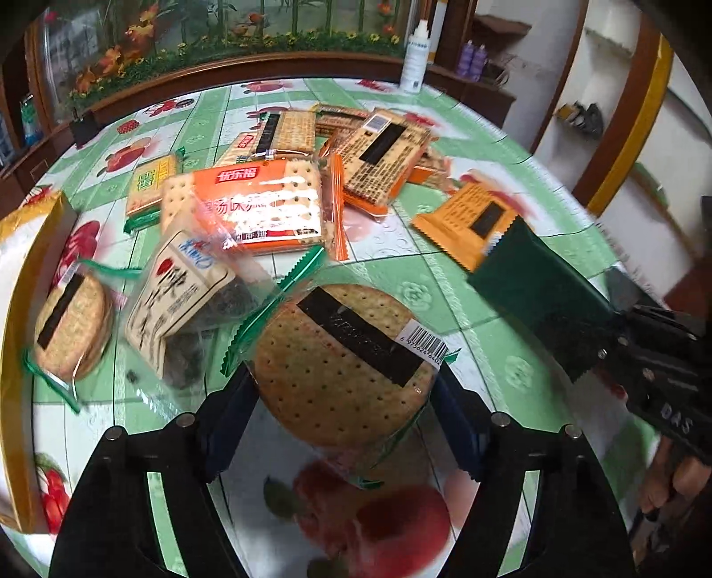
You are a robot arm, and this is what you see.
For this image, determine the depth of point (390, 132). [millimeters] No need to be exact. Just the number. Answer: 197
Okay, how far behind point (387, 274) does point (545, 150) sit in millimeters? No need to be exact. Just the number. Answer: 717
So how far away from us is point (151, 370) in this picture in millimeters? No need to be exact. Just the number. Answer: 115
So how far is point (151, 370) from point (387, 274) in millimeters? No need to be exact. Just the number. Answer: 147
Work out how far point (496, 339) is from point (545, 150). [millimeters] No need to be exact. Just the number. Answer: 1312
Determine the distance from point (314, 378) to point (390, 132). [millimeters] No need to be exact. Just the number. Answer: 197
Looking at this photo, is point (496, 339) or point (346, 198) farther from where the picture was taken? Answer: point (346, 198)
